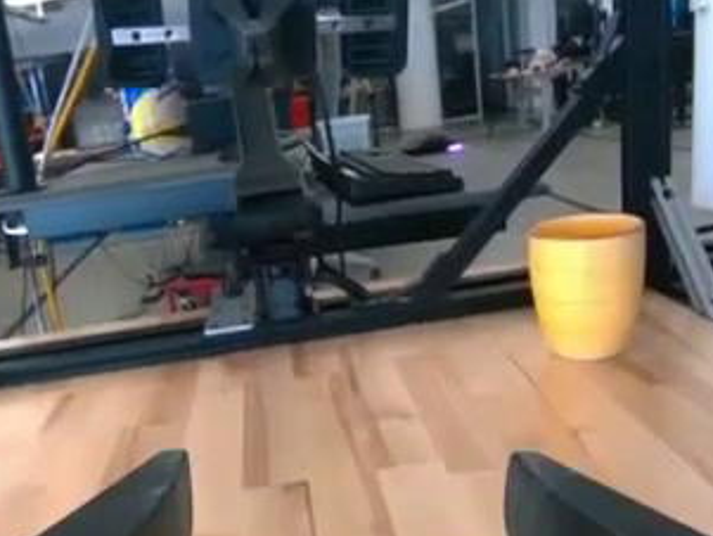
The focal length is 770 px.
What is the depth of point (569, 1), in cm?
357.4
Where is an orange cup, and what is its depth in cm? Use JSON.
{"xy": [588, 247], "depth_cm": 59.3}
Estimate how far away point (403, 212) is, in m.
0.916
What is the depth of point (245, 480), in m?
0.519
